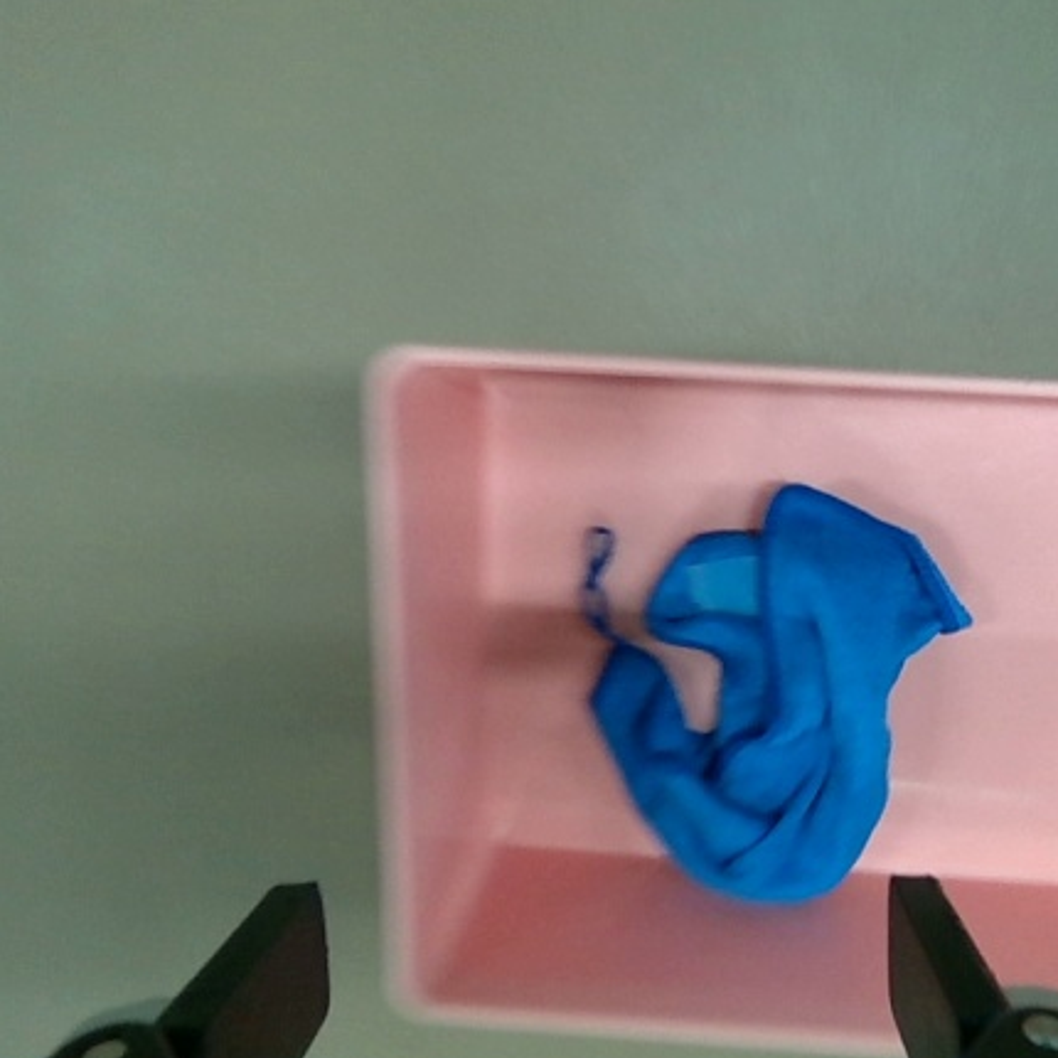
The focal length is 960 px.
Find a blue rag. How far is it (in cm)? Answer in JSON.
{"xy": [808, 606], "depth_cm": 36.7}
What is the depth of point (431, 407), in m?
0.33
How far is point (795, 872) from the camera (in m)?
0.40
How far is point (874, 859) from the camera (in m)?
0.43
